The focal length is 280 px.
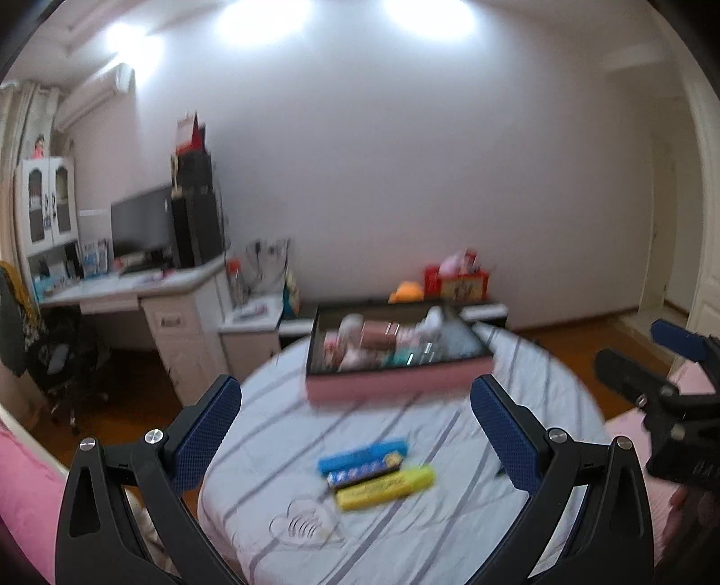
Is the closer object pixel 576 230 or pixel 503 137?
pixel 503 137

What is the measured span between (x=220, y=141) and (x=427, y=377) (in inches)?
61.29

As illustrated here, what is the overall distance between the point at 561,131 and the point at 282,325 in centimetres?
222.8

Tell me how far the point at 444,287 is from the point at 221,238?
3.984ft

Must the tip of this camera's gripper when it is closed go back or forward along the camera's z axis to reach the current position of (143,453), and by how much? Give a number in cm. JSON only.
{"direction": "back", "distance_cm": 7.9}

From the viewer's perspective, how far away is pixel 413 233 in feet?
4.886

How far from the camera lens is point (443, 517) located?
189 mm

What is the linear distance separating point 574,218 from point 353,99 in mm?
1708

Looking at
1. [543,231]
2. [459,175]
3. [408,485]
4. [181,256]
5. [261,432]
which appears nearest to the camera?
[408,485]

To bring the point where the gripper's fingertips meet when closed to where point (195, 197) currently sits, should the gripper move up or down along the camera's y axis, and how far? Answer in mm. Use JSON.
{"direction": "up", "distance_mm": 487}

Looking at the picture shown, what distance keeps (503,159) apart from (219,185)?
5.475 feet

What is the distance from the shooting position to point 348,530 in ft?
0.614

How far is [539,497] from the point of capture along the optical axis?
40mm

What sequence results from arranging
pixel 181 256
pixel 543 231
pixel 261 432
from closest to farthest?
pixel 261 432
pixel 181 256
pixel 543 231

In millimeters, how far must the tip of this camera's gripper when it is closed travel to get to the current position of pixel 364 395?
261

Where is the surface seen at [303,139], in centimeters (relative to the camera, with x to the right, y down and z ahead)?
(-26.2, -82.6, 128.2)

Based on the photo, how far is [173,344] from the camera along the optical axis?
1051 mm

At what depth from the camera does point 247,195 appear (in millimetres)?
1362

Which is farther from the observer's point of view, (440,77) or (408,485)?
(440,77)

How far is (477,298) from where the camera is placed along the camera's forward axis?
141.1cm

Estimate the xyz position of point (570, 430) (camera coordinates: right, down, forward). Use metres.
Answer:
(0.284, 0.175, 0.245)

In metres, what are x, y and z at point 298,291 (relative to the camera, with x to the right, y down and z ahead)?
(-0.307, -0.025, 1.555)

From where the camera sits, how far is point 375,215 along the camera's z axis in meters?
1.444

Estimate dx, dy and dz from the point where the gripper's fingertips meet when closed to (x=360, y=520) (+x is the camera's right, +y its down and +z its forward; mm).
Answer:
(8, 176, 67)

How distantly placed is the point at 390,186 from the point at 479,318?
2.701ft

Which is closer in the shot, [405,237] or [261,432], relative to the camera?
[261,432]

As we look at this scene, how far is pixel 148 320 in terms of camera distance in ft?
3.275
